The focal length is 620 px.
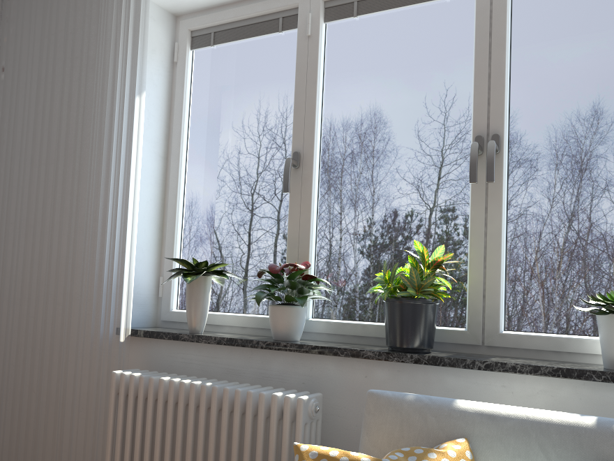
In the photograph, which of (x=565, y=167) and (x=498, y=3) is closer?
(x=565, y=167)

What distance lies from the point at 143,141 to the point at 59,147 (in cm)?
42

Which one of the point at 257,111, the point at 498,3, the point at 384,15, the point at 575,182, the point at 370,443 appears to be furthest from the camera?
the point at 257,111

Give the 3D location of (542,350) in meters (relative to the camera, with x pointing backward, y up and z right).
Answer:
(-2.07, -0.40, 0.79)

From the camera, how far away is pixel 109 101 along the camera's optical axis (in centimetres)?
276

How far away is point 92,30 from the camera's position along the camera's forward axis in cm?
288

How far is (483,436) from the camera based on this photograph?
5.15 ft

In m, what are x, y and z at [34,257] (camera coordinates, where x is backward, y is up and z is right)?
(-2.90, -0.13, -1.29)

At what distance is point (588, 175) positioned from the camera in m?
2.10

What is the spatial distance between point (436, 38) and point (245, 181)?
1.00 meters

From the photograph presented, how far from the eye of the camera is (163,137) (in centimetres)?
296

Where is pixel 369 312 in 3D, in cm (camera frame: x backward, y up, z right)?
(-242, -32, 24)

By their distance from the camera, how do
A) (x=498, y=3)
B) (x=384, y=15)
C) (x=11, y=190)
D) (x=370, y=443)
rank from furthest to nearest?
(x=11, y=190), (x=384, y=15), (x=498, y=3), (x=370, y=443)

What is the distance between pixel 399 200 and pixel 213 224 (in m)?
0.90

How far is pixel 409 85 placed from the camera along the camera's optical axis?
2453 millimetres

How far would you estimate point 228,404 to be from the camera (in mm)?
2120

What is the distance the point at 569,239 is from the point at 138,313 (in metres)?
1.82

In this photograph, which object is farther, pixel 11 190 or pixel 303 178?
pixel 11 190

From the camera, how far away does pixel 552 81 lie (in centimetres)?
220

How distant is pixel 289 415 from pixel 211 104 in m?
1.56

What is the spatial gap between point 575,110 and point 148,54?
1850 millimetres

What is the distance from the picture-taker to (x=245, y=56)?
2860 millimetres
